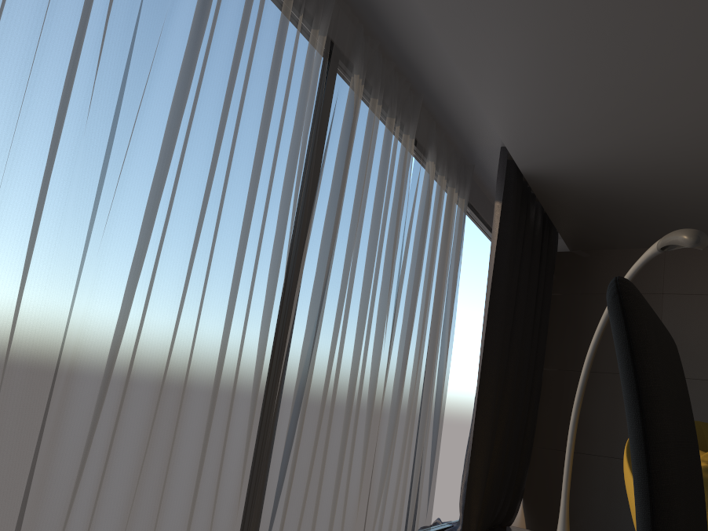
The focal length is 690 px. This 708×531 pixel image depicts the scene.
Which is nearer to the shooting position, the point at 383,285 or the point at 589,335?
the point at 383,285

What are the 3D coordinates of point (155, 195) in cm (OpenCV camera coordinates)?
(-61, -22, 222)

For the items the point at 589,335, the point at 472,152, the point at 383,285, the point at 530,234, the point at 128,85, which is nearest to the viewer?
the point at 128,85

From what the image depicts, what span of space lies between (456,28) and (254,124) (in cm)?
103

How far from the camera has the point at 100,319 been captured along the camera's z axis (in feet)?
6.98

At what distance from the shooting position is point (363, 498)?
375 centimetres

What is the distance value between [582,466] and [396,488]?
2.31m

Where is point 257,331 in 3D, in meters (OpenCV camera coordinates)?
(-0.38, 0.26, 2.79)

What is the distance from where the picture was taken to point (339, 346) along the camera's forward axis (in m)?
3.43

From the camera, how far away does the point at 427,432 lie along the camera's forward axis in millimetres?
4537

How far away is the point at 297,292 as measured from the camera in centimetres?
305

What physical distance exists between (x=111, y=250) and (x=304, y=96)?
1173mm

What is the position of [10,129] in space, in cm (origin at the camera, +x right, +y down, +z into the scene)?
(-85, -34, 183)

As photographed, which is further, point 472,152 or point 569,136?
point 472,152

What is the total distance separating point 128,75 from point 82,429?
1047 mm

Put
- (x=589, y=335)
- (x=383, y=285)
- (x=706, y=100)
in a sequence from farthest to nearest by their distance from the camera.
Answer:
(x=589, y=335)
(x=383, y=285)
(x=706, y=100)

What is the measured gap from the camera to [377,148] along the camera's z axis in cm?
376

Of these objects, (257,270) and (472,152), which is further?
(472,152)

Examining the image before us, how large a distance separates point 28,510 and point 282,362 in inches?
46.9

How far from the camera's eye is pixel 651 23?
108 inches

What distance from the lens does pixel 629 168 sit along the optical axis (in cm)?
419

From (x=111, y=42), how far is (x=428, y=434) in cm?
322

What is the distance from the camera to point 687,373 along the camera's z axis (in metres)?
5.29
